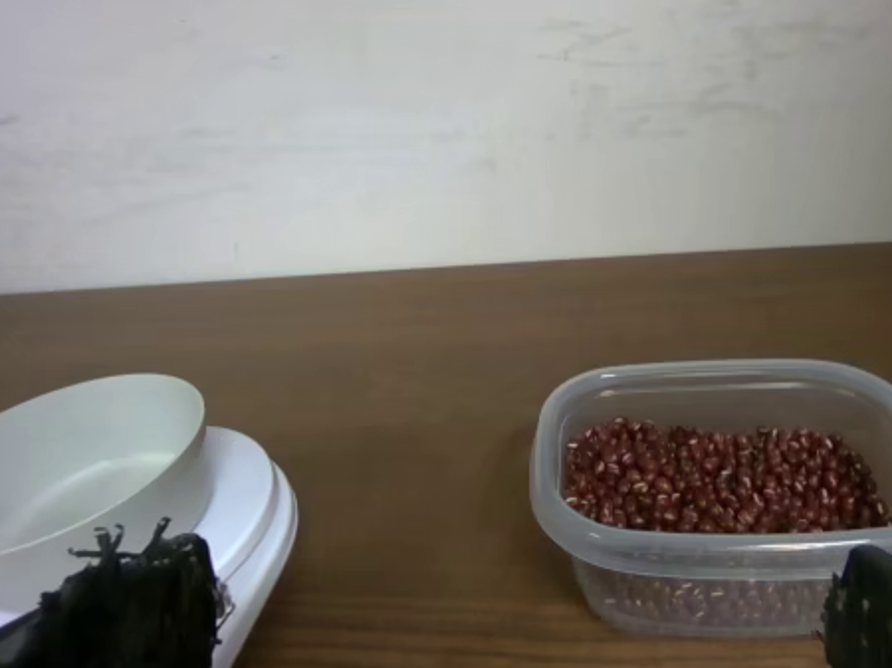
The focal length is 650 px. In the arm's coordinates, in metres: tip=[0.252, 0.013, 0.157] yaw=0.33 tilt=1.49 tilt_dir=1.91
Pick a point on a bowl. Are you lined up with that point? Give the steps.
Bowl: pixel (670, 585)
Where the gripper would land if lowered straight down: below the image
Error right in the image ~ 0.039 m
Error up in the image ~ 0.098 m
Image right, in the arm's axes = (cos(yaw), sin(yaw)) = (cos(0.33), sin(0.33)) = (0.946, 0.324)
Image up, in the arm's axes = (-sin(yaw), cos(yaw)) = (-0.324, 0.946)
Move = error right * image right + error up * image up = 0.039 * (0.946, 0.324) + 0.098 * (-0.324, 0.946) = (0.005, 0.105) m
Target = tip + move = (0.252, 0.013) + (0.005, 0.105) = (0.257, 0.118) m
Distance to move = sqrt(0.005**2 + 0.105**2) = 0.105 m
Lined up (within 0.02 m)? 0.105 >= 0.02, so no
